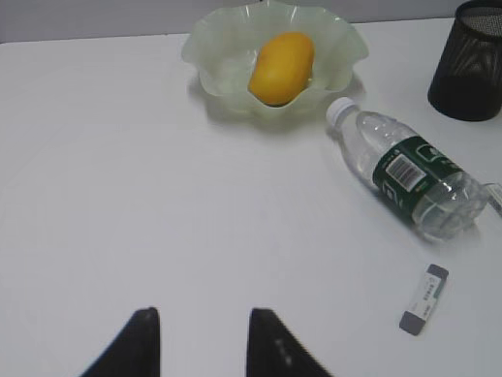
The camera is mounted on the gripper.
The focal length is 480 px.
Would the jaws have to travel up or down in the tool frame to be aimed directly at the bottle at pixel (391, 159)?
It's down.
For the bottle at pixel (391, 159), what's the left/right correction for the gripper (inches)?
About 6.8in right.
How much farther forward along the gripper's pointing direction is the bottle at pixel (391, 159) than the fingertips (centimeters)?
Something like 32.2cm.
